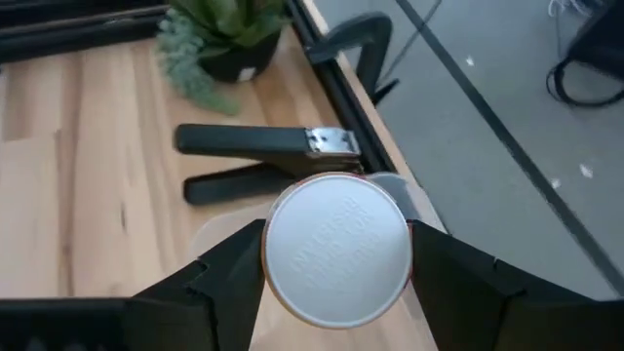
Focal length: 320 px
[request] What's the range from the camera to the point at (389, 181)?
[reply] 18.8 centimetres
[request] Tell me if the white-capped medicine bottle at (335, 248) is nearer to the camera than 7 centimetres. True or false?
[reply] False
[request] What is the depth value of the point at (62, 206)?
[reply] 25.2 centimetres
